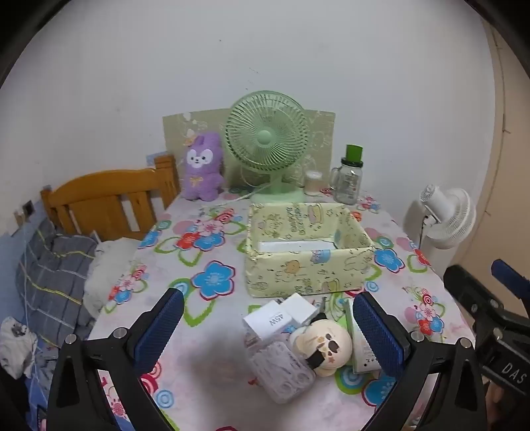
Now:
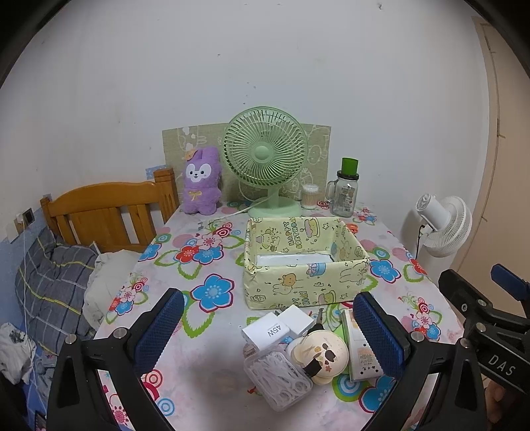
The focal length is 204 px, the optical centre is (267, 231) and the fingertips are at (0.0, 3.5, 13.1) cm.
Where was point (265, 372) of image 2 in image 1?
[267, 363]
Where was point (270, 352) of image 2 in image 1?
[271, 342]
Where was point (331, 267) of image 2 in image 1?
[336, 254]
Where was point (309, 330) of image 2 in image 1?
[312, 319]
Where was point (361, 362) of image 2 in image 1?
[364, 354]
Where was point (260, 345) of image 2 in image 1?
[262, 335]
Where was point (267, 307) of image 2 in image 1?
[269, 295]
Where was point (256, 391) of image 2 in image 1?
[257, 382]
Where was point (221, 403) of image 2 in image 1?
[221, 394]
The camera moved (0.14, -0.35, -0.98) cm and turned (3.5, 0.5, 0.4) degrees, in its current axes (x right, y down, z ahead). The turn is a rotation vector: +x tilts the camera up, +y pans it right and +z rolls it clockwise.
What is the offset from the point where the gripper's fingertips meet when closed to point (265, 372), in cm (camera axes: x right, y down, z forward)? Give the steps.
Same point in image 1: (267, 363)
Lens distortion: too large to triangulate
Depth: about 21.8 cm
Right of the camera: about -0.2 cm
Down from the camera: about 18.2 cm
Offset = (right, down, depth) - fingertips = (-0.2, 18.2, 21.8) - (0.0, 3.5, 13.1) = (-0.2, 14.7, 8.7) cm
Is that point where the fingertips would close? no
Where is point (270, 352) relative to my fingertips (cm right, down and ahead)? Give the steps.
Same point in image 1: (271, 342)
Lens distortion: too large to triangulate
Depth: about 24.6 cm
Right of the camera: about 0.4 cm
Down from the camera: about 16.6 cm
Offset = (right, down, depth) - fingertips = (0.4, 16.6, 24.6) - (0.0, 3.5, 13.1) = (0.4, 13.1, 11.5) cm
Is that point where the fingertips would close? no
